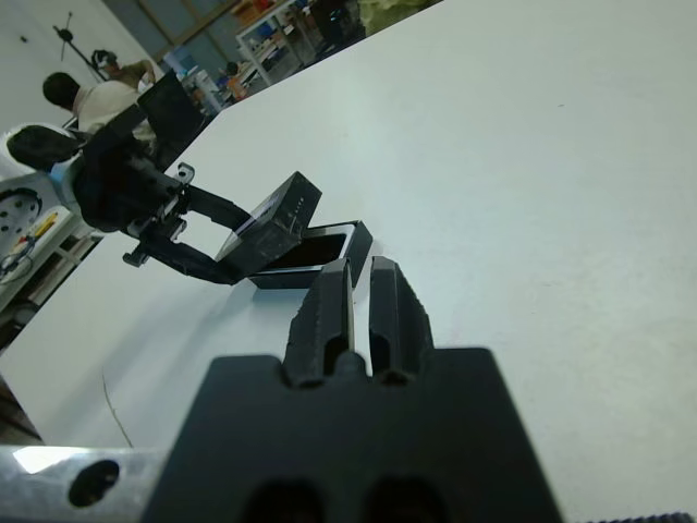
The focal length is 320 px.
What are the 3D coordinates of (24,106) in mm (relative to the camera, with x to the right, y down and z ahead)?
(-2836, -1468, 2599)

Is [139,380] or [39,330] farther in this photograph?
[39,330]

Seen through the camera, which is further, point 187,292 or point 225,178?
point 225,178

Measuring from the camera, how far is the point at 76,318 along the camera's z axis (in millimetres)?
516

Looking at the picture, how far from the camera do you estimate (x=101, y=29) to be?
2.988m

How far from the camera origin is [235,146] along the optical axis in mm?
643

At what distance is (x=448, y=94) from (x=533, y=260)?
0.801 feet

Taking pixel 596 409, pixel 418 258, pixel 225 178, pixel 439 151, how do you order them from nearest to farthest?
pixel 596 409
pixel 418 258
pixel 439 151
pixel 225 178

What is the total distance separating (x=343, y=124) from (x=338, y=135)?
2.7cm

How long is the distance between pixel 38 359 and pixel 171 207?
0.451m

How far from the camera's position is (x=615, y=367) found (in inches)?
5.13

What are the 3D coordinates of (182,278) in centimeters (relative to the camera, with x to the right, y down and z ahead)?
(-21.9, -0.2, 39.8)

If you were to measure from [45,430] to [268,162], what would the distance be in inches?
16.86

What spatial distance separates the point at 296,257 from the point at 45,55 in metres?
4.116

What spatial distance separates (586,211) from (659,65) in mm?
143

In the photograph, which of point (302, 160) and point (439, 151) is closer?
point (439, 151)

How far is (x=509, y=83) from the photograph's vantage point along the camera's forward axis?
293 mm

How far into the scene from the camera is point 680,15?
234 mm

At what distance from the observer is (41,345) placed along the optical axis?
528mm

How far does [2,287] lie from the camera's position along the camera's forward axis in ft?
3.732

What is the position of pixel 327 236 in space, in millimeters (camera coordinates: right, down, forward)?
(-26, -34, 258)

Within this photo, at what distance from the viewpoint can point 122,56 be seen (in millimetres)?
3142

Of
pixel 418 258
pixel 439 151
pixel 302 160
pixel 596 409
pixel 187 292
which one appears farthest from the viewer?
pixel 302 160
